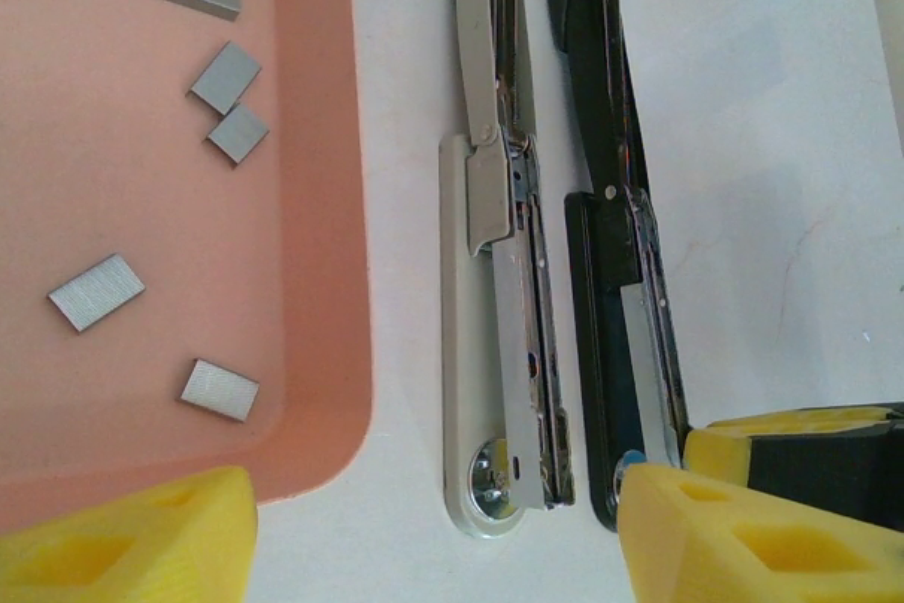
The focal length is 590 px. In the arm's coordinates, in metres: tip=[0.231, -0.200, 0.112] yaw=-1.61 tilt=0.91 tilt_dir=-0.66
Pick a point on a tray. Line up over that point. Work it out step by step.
Tray: pixel (342, 218)
Spot straight below the gripper: (294, 474)
Gap right in the image ≈ 0.013 m
Gap up in the image ≈ 0.068 m
Image right, in the arm's axes = (cos(yaw), sin(yaw)) = (cos(-1.61), sin(-1.61)) = (-0.039, -0.999)
Image up, in the arm's axes = (-sin(yaw), cos(yaw)) = (0.999, -0.039)
Move = gap right × image right + gap up × image up = 0.013 × (-0.039, -0.999) + 0.068 × (0.999, -0.039) = (0.067, -0.016) m
Target = tip + move = (0.231, -0.200) + (0.067, -0.016) = (0.298, -0.216) m
Length of the move = √(0.067² + (-0.016)²) = 0.069 m
Lined up before the move (within 0.02 m)? 0.069 ≥ 0.02, so no
